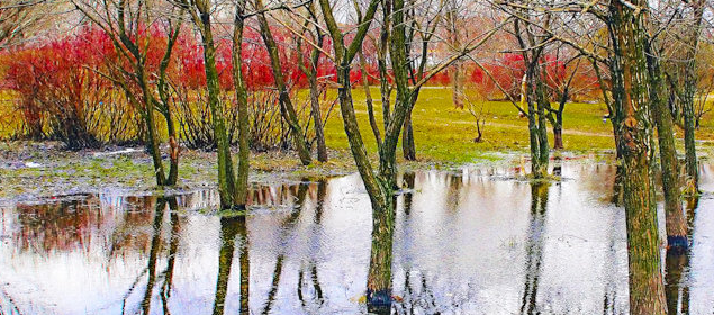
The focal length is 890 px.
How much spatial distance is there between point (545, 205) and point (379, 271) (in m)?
8.60

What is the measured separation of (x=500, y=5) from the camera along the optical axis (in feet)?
24.3

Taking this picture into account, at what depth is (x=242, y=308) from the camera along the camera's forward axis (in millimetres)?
9674

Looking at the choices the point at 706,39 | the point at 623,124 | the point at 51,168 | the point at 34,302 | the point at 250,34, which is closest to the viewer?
the point at 623,124

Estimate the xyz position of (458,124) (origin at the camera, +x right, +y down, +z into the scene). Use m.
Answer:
(4.38, -1.43, 38.43)

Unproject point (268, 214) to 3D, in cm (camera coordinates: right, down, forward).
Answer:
(-159, 103, 1620)

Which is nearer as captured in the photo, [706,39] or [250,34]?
[706,39]

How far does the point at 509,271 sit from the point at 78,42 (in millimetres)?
19985

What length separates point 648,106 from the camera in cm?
653

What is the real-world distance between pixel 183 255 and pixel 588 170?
14.3 m

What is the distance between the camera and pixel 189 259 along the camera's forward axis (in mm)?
12305

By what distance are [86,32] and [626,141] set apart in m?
22.0

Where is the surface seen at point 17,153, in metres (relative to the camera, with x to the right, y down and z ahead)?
(-9.94, -0.10, 26.74)

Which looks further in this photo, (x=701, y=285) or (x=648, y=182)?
(x=701, y=285)

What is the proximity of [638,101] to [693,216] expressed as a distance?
10192mm

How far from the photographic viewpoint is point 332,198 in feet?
60.1

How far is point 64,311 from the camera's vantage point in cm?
965

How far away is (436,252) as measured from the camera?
1254cm

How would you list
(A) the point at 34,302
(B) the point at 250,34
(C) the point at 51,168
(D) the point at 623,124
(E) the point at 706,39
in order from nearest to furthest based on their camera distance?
1. (D) the point at 623,124
2. (A) the point at 34,302
3. (E) the point at 706,39
4. (C) the point at 51,168
5. (B) the point at 250,34

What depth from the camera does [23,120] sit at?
95.7 ft

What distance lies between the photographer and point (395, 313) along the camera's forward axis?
30.6ft

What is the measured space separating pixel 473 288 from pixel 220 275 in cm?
324

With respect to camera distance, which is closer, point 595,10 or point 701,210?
point 595,10
